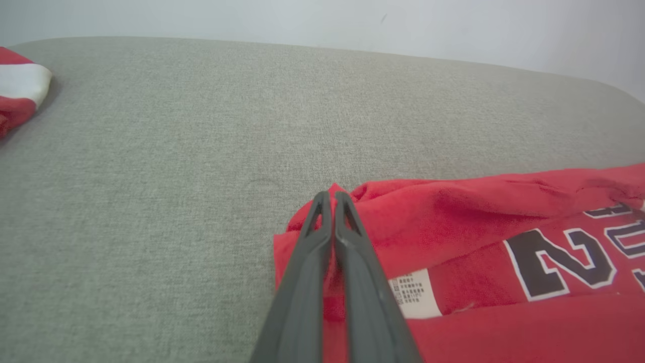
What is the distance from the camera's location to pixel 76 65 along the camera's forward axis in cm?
23.0

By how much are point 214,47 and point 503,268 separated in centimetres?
34.8

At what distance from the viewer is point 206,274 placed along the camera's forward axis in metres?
0.126

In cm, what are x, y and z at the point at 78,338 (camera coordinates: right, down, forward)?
(-11.3, 6.8, 10.4)

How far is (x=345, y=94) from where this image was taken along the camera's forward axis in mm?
239

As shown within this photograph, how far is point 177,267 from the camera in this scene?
0.126m

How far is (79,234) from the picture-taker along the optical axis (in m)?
0.129

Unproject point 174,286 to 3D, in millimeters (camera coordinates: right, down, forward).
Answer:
(-76, 49, 121)

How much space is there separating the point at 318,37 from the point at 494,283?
0.503 metres

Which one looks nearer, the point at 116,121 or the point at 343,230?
the point at 343,230

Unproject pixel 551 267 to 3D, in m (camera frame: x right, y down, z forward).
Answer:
(0.149, 0.051, 0.153)

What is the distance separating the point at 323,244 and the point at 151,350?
10.1 cm

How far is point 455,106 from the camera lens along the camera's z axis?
0.254m

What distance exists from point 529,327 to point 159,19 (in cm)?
62.5

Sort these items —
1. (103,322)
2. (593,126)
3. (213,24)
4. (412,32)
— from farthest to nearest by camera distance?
(412,32) > (213,24) > (593,126) > (103,322)

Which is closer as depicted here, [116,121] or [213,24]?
[116,121]

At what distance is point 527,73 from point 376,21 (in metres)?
0.280

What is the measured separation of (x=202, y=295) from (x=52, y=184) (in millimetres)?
126

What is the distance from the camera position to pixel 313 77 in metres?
0.252

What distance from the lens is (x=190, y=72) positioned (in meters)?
0.233

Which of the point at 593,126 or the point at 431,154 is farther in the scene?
the point at 593,126

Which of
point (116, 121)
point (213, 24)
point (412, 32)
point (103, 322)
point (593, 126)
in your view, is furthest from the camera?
point (412, 32)

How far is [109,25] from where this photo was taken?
408mm
